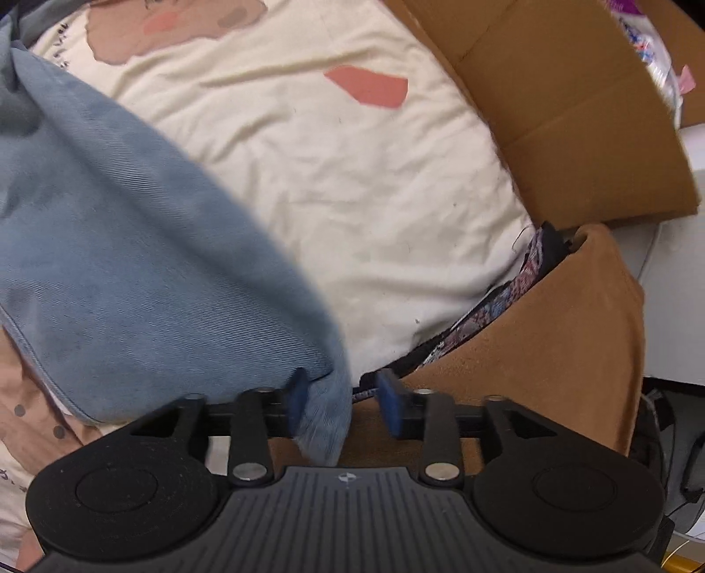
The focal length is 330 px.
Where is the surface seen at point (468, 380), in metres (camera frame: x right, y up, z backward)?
(0.061, -0.041, -0.162)

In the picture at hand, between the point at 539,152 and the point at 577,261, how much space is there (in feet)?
0.488

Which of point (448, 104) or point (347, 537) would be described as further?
point (448, 104)

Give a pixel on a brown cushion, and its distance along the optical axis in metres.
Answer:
[551,352], 0.170 metres

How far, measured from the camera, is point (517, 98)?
246 mm

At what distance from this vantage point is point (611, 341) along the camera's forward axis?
18.9 centimetres

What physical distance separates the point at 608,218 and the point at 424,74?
22.7 cm

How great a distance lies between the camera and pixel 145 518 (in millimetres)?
37

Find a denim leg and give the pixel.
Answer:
(131, 273)

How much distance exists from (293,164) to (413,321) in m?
0.155

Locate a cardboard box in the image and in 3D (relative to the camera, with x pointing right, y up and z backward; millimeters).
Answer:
(551, 101), at (182, 183, -216)

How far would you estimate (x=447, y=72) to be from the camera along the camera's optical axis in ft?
0.927

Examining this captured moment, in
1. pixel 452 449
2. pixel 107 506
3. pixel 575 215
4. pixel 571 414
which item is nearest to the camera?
pixel 107 506

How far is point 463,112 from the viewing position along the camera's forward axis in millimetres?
278

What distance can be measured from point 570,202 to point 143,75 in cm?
40.7

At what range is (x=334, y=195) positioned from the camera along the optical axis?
0.243 meters

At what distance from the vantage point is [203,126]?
208 millimetres

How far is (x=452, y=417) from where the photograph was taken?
82 mm

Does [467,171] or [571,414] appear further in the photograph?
[467,171]

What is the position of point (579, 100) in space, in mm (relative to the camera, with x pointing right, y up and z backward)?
(196, 173, -190)
